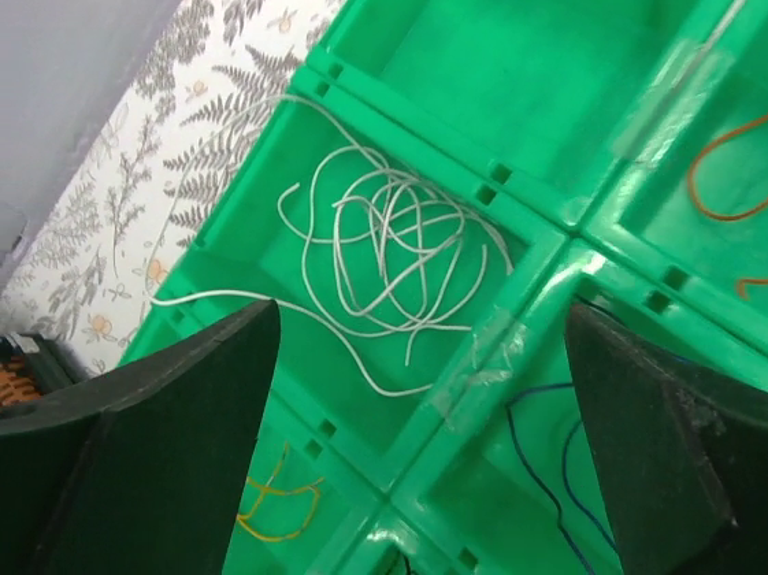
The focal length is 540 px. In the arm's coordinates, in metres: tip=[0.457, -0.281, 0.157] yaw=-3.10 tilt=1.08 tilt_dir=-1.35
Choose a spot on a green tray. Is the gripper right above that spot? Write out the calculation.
Green tray: pixel (525, 47)
Going straight down, the gripper lands at: (469, 323)
Gap right in the image ≈ 0.014 m
Gap up in the image ≈ 0.147 m
Image right, in the arm's axes = (cos(yaw), sin(yaw)) = (cos(-3.10), sin(-3.10)) = (-0.999, -0.042)
Image up, in the arm's axes = (-sin(yaw), cos(yaw)) = (0.042, -0.999)
Move = gap right × image right + gap up × image up = 0.014 × (-0.999, -0.042) + 0.147 × (0.042, -0.999) = (-0.008, -0.147) m
Goal = tip + move = (0.457, -0.281) + (-0.008, -0.147) = (0.449, -0.428) m
Distance to move = √((-0.008)² + (-0.147)²) = 0.147 m
Lined up (within 0.02 m)? 0.147 ≥ 0.02, so no
